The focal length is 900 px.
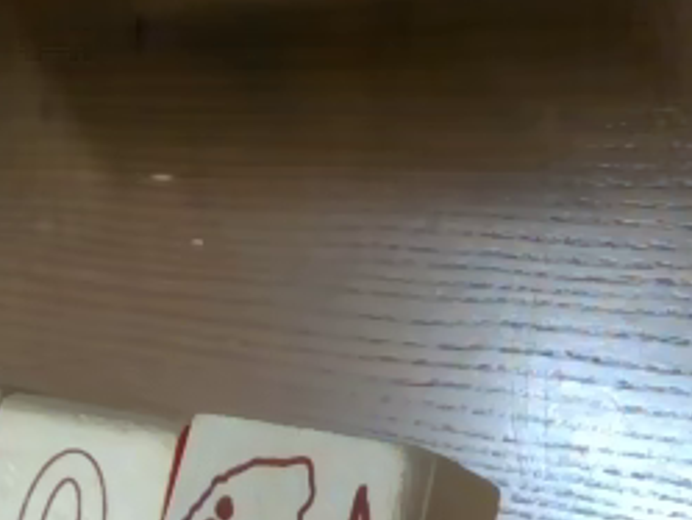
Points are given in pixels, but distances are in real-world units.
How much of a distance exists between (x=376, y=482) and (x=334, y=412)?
5.02 inches

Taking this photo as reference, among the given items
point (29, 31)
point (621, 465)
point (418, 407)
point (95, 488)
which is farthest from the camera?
point (29, 31)

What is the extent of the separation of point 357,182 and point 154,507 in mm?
108

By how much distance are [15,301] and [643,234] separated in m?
0.17

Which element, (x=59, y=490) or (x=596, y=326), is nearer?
(x=59, y=490)

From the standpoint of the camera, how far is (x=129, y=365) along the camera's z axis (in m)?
0.25

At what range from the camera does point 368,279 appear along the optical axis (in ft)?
0.67

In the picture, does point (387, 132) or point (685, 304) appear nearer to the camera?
point (685, 304)

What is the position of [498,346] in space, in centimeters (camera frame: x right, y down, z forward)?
(3.4, 1.9, 19.4)

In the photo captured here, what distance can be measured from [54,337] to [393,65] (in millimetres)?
129

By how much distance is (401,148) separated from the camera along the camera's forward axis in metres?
0.19

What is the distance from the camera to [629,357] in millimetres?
181

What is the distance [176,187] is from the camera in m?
0.23

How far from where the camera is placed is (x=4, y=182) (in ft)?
0.83

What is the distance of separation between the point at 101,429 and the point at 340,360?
0.343ft

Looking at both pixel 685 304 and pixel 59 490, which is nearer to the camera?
pixel 59 490

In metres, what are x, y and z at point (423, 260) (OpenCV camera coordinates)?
(0.017, 0.000, 0.197)

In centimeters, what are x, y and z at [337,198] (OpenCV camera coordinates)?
(-0.1, -1.3, 20.4)

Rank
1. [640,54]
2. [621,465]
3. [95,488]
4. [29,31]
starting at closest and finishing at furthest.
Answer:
[95,488] < [640,54] < [621,465] < [29,31]

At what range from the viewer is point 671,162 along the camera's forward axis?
6.59 inches

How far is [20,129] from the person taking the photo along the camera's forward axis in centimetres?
24.4

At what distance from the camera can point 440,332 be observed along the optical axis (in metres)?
0.20

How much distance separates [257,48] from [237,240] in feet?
0.15
